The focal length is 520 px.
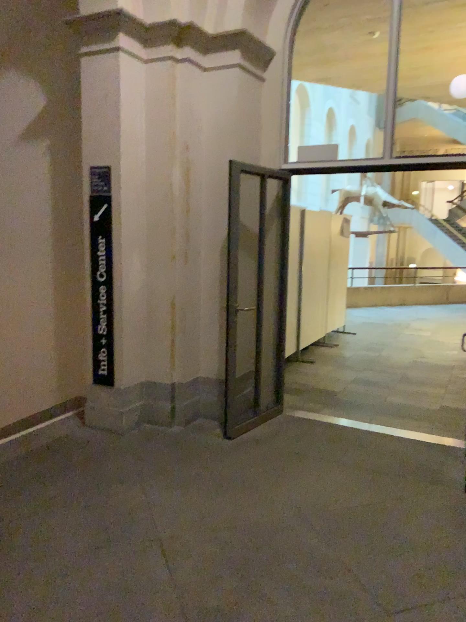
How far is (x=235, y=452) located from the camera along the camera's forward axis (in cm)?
384

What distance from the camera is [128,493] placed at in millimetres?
3172

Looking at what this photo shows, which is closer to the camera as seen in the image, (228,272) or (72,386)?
(228,272)

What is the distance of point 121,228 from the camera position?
13.4ft

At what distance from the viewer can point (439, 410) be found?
4.75 metres

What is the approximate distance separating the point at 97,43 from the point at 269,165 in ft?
5.33

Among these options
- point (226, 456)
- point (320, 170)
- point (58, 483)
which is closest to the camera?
point (58, 483)

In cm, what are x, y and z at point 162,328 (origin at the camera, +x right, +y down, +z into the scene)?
(-58, 15, 424)

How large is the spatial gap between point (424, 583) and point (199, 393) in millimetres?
2389

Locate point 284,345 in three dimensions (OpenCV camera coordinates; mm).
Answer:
(469, 336, 4855)

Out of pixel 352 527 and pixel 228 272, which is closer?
pixel 352 527

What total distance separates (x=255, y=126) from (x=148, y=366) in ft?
7.19

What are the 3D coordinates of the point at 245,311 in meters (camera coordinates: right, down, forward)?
(0.10, 0.02, 4.59)

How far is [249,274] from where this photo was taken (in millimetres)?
4551

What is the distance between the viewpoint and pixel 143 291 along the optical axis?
164 inches

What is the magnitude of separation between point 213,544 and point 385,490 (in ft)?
4.03

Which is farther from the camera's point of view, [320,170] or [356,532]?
[320,170]

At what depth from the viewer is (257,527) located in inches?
112

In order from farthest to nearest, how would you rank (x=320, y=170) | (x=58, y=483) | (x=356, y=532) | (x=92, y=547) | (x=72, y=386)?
(x=72, y=386), (x=320, y=170), (x=58, y=483), (x=356, y=532), (x=92, y=547)

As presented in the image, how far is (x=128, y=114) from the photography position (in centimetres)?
394

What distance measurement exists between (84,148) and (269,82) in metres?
1.63

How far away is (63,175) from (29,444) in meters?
2.30

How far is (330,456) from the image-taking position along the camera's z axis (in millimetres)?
3777
